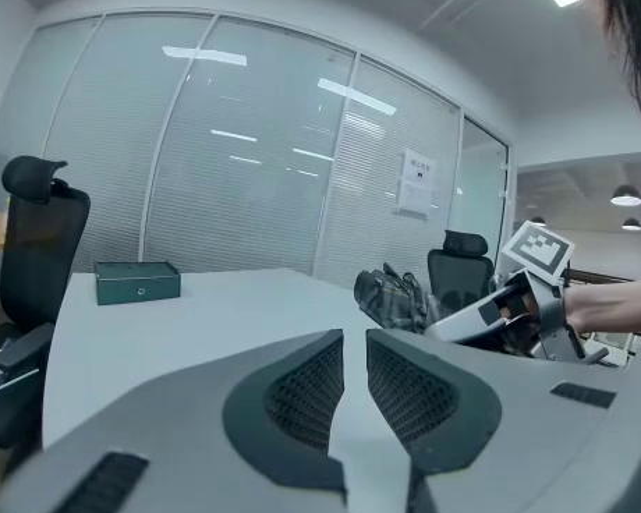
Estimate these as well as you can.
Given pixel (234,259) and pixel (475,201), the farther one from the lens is pixel (475,201).
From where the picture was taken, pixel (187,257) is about 1.18 m away.
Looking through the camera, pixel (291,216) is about 1.27 m away.
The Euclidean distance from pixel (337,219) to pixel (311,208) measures 0.19 m.
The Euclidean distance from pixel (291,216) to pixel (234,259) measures 0.43 m.
